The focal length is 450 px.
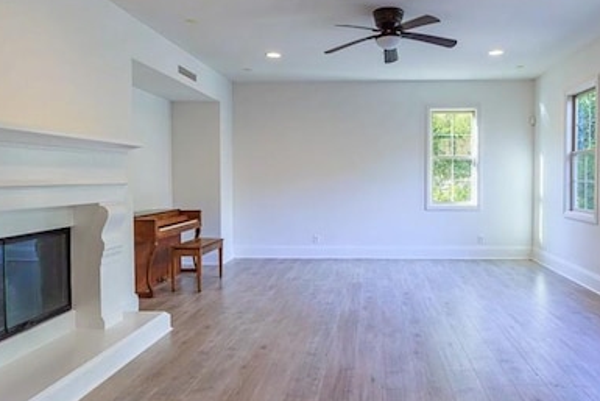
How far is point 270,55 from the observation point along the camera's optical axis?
17.4ft

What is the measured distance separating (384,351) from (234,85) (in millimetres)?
4996

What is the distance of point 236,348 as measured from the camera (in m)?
3.43

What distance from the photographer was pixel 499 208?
6.35m

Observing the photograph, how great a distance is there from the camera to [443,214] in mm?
6522

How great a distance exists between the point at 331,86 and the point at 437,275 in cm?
321

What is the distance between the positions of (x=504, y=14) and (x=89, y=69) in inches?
133

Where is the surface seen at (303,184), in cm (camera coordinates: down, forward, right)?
(-25, 692, 9)

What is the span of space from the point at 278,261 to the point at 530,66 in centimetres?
445

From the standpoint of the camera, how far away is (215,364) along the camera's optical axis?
10.4ft

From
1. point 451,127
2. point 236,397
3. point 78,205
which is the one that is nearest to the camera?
point 236,397

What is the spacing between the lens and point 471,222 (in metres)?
6.45

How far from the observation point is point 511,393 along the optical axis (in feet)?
7.97

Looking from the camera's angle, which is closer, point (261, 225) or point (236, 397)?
point (236, 397)

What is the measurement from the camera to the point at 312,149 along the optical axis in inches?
269

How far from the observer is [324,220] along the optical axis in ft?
22.6

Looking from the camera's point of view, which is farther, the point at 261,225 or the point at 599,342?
the point at 261,225

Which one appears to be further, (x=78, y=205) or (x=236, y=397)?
(x=78, y=205)

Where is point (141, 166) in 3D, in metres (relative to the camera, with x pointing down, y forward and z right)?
(-0.43, 5.79, -1.85)

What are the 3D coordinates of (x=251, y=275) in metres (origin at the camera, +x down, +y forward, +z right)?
(0.94, 5.91, -0.56)

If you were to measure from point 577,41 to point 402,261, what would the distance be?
3.66 metres

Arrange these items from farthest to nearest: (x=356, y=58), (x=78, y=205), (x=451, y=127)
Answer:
(x=451, y=127) → (x=356, y=58) → (x=78, y=205)

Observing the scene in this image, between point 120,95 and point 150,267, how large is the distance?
1872 millimetres
